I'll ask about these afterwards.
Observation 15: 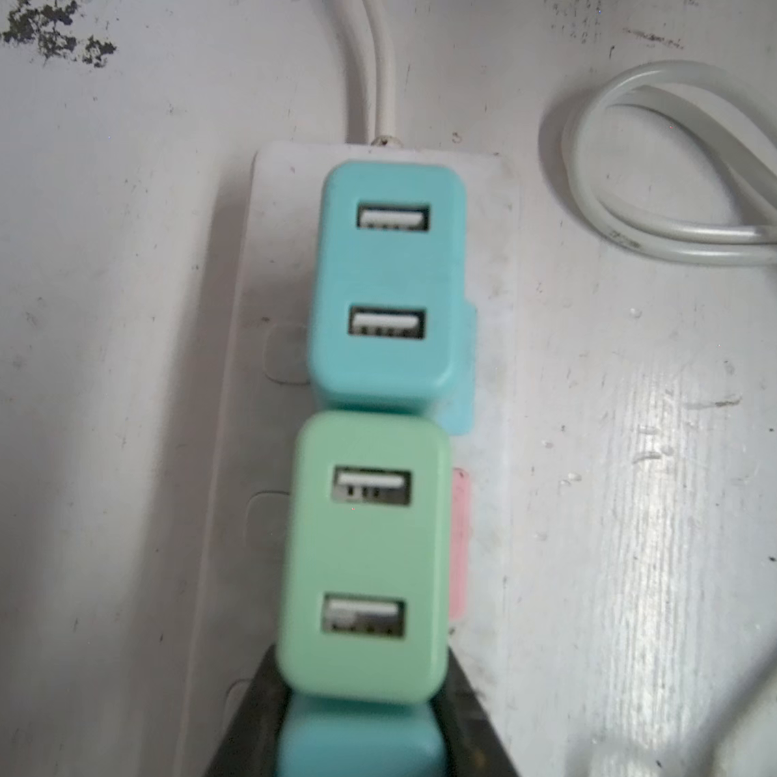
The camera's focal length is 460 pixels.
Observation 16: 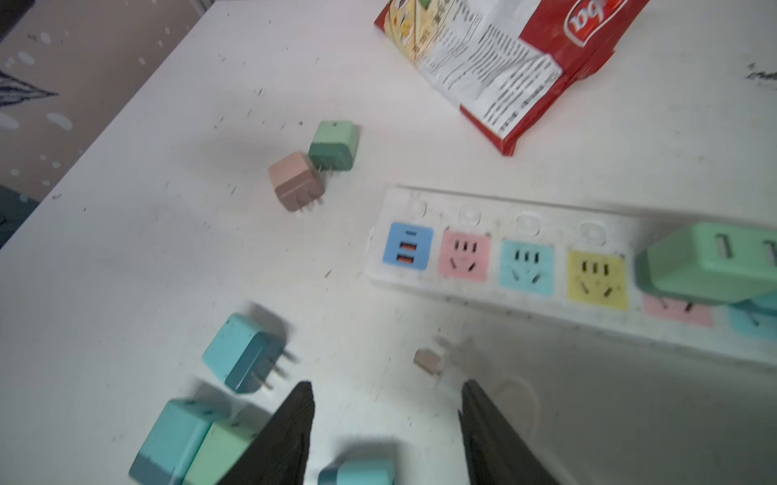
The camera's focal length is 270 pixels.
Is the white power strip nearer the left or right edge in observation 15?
left

